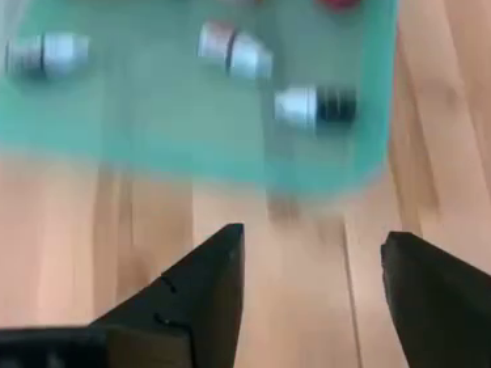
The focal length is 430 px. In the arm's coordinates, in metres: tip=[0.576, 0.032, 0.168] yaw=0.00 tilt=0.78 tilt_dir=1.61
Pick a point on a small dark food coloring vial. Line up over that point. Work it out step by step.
Small dark food coloring vial: at (312, 106)
Spot straight below the gripper: (308, 309)
Error right in the image ≈ 0.005 m
Error up in the image ≈ 0.121 m
Image right, in the arm's axes = (cos(yaw), sin(yaw)) = (cos(0.00), sin(0.00)) = (1.000, 0.000)
Image up, in the arm's axes = (-sin(yaw), cos(yaw)) = (0.000, 1.000)
Move = error right × image right + error up × image up = 0.005 × (1.000, 0.000) + 0.121 × (0.000, 1.000) = (0.005, 0.121) m
New position = tip + move = (0.576, 0.032) + (0.005, 0.121) = (0.581, 0.153) m
Length of the move = √(0.005² + 0.121²) = 0.121 m
Already lined up (within 0.02 m)? 0.121 ≥ 0.02, so no
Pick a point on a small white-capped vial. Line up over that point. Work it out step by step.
Small white-capped vial: at (231, 49)
Spot straight below the gripper: (308, 309)
Error right in the image ≈ -0.049 m
Error up in the image ≈ 0.166 m
Image right, in the arm's axes = (cos(yaw), sin(yaw)) = (cos(0.00), sin(0.00)) = (1.000, 0.000)
Image up, in the arm's axes = (-sin(yaw), cos(yaw)) = (0.000, 1.000)
Move = error right × image right + error up × image up = -0.049 × (1.000, 0.000) + 0.166 × (0.000, 1.000) = (-0.049, 0.166) m
New position = tip + move = (0.576, 0.032) + (-0.049, 0.166) = (0.527, 0.198) m
Length of the move = √((-0.049)² + 0.166²) = 0.173 m
Already lined up (within 0.02 m)? 0.173 ≥ 0.02, so no
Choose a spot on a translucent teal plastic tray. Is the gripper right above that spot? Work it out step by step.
Translucent teal plastic tray: at (152, 114)
Spot straight below the gripper: (308, 309)
Error right in the image ≈ -0.098 m
Error up in the image ≈ 0.118 m
Image right, in the arm's axes = (cos(yaw), sin(yaw)) = (cos(0.00), sin(0.00)) = (1.000, 0.000)
Image up, in the arm's axes = (-sin(yaw), cos(yaw)) = (0.000, 1.000)
Move = error right × image right + error up × image up = -0.098 × (1.000, 0.000) + 0.118 × (0.000, 1.000) = (-0.098, 0.118) m
New position = tip + move = (0.576, 0.032) + (-0.098, 0.118) = (0.478, 0.150) m
Length of the move = √((-0.098)² + 0.118²) = 0.153 m
Lined up (within 0.02 m)? 0.153 ≥ 0.02, so no
